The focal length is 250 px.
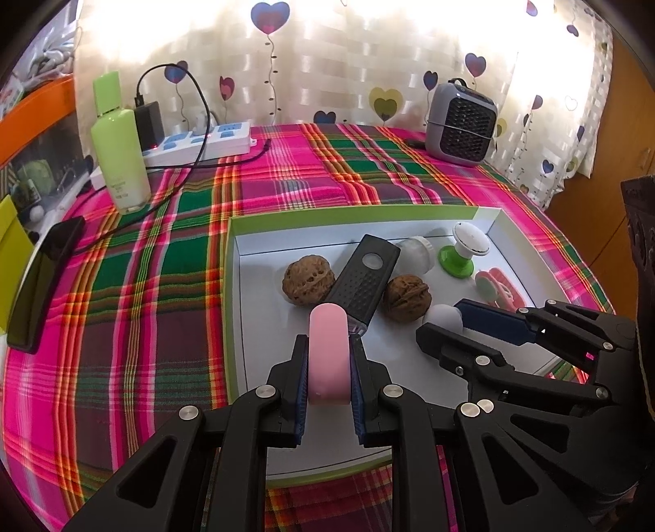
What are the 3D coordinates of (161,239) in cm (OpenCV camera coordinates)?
(-14.0, -3.3, 17.9)

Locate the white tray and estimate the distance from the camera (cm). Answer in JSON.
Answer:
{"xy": [317, 436], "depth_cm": 10.6}

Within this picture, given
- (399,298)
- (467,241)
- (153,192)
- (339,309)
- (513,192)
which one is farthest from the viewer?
(513,192)

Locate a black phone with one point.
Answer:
(41,282)

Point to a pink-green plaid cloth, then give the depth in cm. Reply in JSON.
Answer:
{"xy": [163, 245], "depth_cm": 17.5}

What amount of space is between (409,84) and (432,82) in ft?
0.172

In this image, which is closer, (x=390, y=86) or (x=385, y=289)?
(x=385, y=289)

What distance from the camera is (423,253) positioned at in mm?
157

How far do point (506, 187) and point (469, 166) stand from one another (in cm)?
7.4

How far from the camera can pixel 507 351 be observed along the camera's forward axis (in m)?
0.142

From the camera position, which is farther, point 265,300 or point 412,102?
point 412,102

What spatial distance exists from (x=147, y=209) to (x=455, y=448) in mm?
298

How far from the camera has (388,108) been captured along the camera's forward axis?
0.417 metres

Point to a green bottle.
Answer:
(119, 143)

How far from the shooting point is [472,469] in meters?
0.042

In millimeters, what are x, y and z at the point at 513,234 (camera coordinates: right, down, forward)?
(173, -41, 186)

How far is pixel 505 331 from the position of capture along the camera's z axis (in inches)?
4.69

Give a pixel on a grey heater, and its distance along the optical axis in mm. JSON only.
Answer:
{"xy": [460, 119], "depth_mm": 278}

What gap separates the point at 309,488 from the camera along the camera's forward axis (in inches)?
3.48

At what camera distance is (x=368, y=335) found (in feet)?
0.472

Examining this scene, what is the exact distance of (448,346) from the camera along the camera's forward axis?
0.376ft

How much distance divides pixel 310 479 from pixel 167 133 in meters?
0.524
